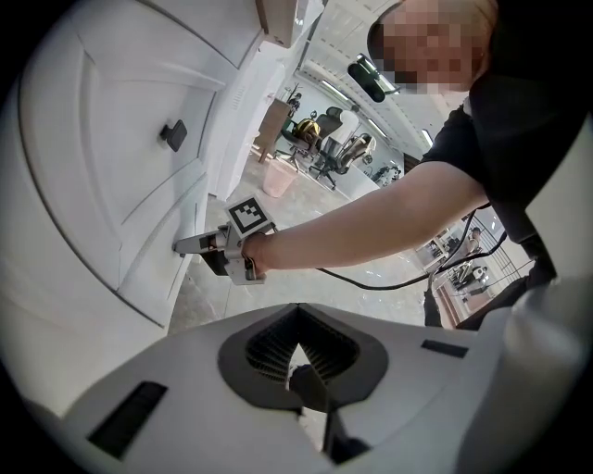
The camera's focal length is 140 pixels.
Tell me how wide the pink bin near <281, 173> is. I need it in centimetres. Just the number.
22.5
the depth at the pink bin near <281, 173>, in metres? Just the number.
1.094
